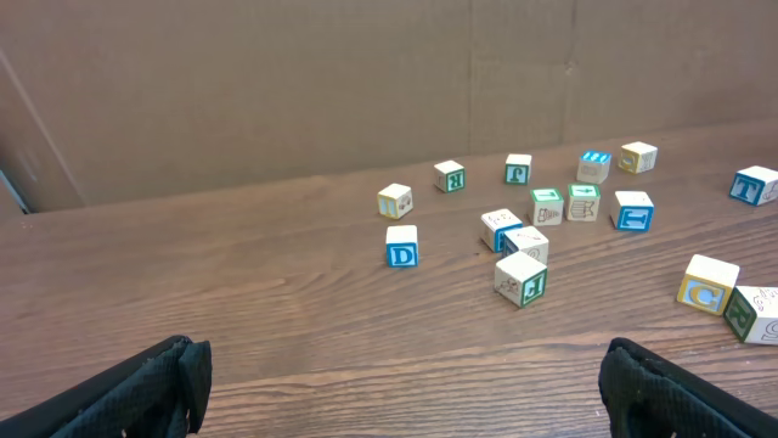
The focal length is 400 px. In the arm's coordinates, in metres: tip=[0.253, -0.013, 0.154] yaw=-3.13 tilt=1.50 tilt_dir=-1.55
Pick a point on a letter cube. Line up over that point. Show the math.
Letter cube: pixel (711, 274)
Going straight down, the gripper lands: below the picture
Gap right in the picture ≈ 0.231 m
Gap up in the picture ≈ 0.171 m
Picture right, in the arm's axes = (cos(yaw), sin(yaw)) = (cos(-3.13), sin(-3.13)) = (-1.000, -0.012)
Picture up, in the arm's axes = (-sin(yaw), cos(yaw)) = (0.012, -1.000)
Move = gap right × picture right + gap up × picture up = 0.231 × (-1.000, -0.012) + 0.171 × (0.012, -1.000) = (-0.229, -0.174) m
Goal = tip + move = (0.253, -0.013) + (-0.229, -0.174) = (0.024, -0.187) m
Length of the move = √((-0.229)² + (-0.174)²) = 0.288 m
Lined up before moving (within 0.02 m)? 0.288 ≥ 0.02, so no
